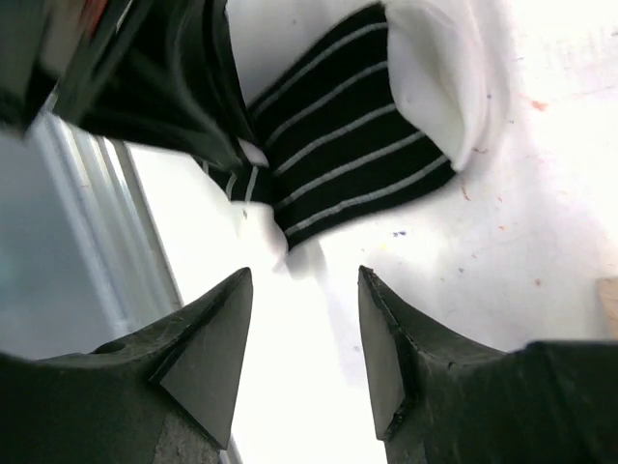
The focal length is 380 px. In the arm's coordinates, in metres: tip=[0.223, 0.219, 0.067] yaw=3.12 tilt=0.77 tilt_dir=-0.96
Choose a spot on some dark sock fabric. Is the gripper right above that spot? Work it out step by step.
Dark sock fabric: at (346, 157)
Spot straight below the gripper: (363, 238)
Error right in the image ≈ -0.008 m
Error up in the image ≈ 0.042 m
Image right, in the arm's axes = (cos(yaw), sin(yaw)) = (cos(3.12), sin(3.12)) = (-1.000, 0.022)
Image up, in the arm's axes = (-sin(yaw), cos(yaw)) = (-0.022, -1.000)
Move = error right × image right + error up × image up = -0.008 × (-1.000, 0.022) + 0.042 × (-0.022, -1.000) = (0.007, -0.042) m
Target = tip + move = (0.223, 0.219) + (0.007, -0.042) = (0.230, 0.177) m
Distance to move = √(0.007² + (-0.042)²) = 0.043 m
Lined up (within 0.02 m)? 0.043 ≥ 0.02, so no
